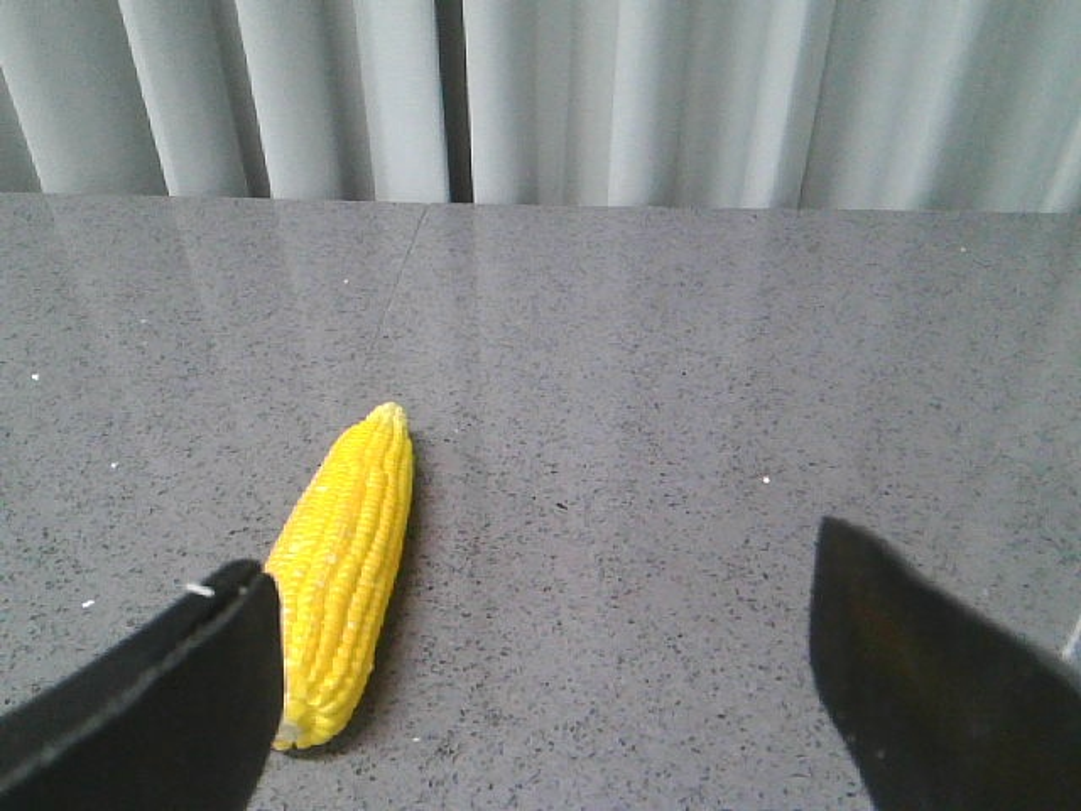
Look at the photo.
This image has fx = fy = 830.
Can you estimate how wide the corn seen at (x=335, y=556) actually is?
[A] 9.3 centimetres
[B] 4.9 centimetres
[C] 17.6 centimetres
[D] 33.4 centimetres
[B]
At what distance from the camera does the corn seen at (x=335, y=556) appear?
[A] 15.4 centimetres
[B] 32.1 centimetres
[B]
